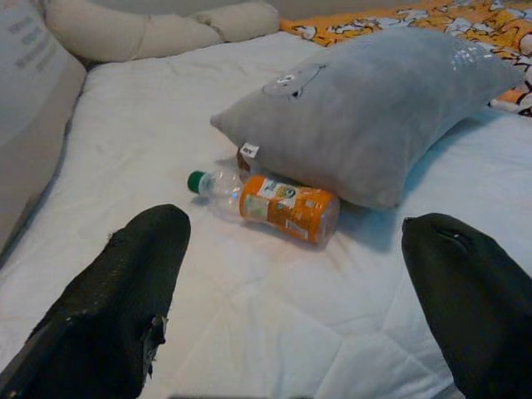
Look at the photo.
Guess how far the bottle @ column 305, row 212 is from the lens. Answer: From where the picture was taken, the bottle @ column 305, row 212 is about 34.1 centimetres away.
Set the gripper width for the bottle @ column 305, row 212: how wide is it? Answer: The width of the bottle @ column 305, row 212 is 4.9 centimetres.
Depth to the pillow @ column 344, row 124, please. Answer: The distance from the camera to the pillow @ column 344, row 124 is 34.3 centimetres.
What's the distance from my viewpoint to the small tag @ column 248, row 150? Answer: In this image, the depth of the small tag @ column 248, row 150 is roughly 41.7 centimetres.
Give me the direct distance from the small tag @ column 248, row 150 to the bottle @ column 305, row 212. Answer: The small tag @ column 248, row 150 and the bottle @ column 305, row 212 are 12.2 centimetres apart.
